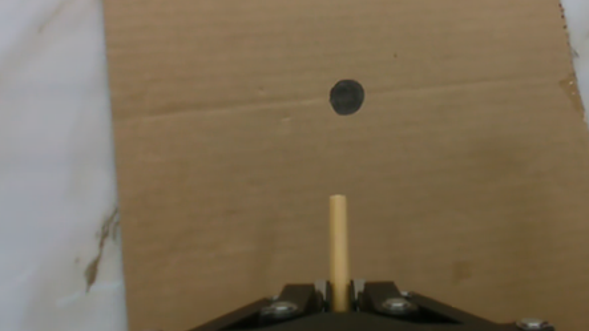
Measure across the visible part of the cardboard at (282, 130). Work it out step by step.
Physical size ≈ 28.8 cm
Opposite edges: (115, 130), (587, 130)
Apparent size = 587 − 115 = 472 px
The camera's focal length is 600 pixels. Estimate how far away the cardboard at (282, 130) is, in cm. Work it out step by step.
Depth = focal length × physical size / apparent size = 600 × 28.8 / 472 = 36.6 cm
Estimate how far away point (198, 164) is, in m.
0.336
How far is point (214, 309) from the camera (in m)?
0.321
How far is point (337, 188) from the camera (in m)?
0.347
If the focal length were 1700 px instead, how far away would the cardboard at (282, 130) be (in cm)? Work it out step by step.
Depth = focal length × physical size / apparent size = 1700 × 28.8 / 472 = 103.7 cm
